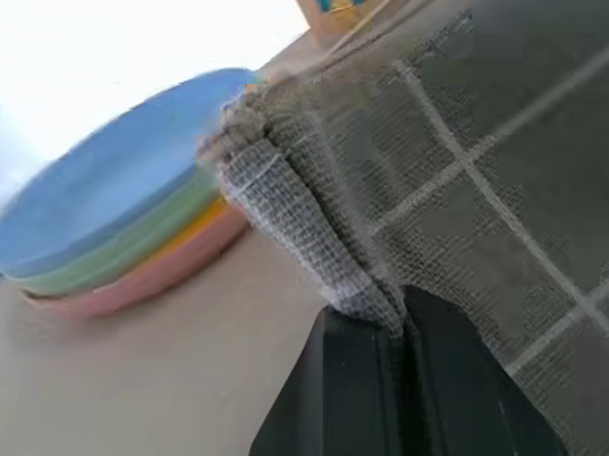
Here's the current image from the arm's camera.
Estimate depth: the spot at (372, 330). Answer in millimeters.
About 78 millimeters.

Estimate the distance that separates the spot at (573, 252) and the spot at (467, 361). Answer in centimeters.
About 5.0 centimeters.

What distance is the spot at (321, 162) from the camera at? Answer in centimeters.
About 8.1 centimeters.

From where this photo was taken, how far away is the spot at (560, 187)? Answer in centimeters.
About 11.4 centimeters.

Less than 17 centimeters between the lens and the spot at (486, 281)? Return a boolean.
True

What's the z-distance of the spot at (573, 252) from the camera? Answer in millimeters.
About 111 millimeters.

